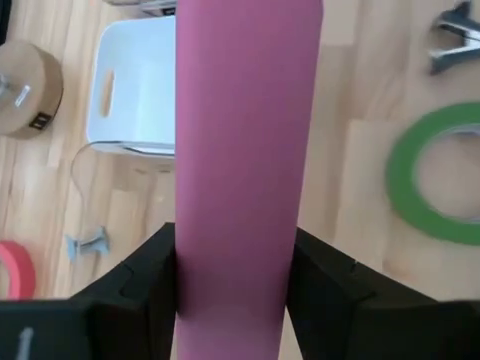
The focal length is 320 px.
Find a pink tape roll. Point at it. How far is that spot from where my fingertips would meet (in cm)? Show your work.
Where the fingertips would meet: at (230, 239), depth ≈ 11.0 cm
Pink tape roll: at (248, 43), depth ≈ 6.6 cm
Ahead = object depth − fingertip depth = 6.6 − 11.0 = -4.4 cm
Right of the fingertips ≈ 0.0 cm
Down from the fingertips ≈ -4.8 cm
Distance = √(ahead² + right² + down²) = √((-4.4)² + 0.0² + (-4.8)²) = 6.5 cm
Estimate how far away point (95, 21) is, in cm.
46.0
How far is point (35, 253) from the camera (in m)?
0.465
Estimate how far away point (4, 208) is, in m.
0.494
